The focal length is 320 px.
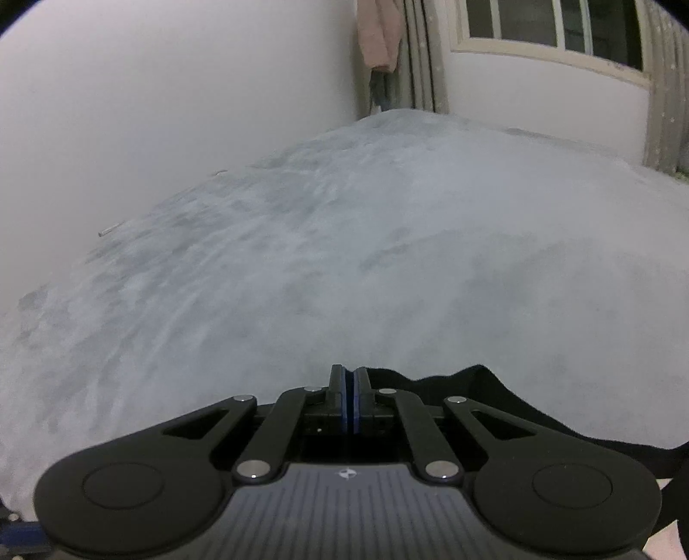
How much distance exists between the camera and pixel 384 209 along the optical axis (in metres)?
0.33

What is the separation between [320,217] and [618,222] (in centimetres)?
36.8

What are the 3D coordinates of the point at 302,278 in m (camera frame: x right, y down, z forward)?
(-0.035, -0.015, 0.236)

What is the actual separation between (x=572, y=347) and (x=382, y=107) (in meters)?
2.04

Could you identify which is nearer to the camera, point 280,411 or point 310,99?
point 280,411

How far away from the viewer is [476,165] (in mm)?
463

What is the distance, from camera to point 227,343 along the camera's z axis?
7.31 inches

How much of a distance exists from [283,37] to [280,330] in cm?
165.6

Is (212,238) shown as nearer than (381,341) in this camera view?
No

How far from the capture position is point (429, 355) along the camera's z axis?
16.7 cm

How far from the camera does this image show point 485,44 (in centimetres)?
136.3

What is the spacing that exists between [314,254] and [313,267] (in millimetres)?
21

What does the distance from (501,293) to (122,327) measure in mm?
281

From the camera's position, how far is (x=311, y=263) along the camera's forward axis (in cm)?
25.2

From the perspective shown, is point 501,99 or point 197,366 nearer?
point 197,366

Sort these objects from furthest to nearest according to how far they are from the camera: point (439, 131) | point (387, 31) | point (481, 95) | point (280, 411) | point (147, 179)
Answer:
point (481, 95) > point (387, 31) > point (147, 179) > point (439, 131) > point (280, 411)

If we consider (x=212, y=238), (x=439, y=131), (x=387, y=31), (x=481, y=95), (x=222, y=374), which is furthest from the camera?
(x=481, y=95)

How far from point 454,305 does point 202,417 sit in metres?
0.17

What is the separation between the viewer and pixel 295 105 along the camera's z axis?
1417 millimetres

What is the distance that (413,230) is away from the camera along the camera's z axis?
28.5cm

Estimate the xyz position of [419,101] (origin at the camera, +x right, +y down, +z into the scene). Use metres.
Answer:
(0.433, -1.215, 1.673)

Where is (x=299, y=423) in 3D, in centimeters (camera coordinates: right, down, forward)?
(-1.3, 3.2, 7.8)

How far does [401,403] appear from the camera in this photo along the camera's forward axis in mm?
90
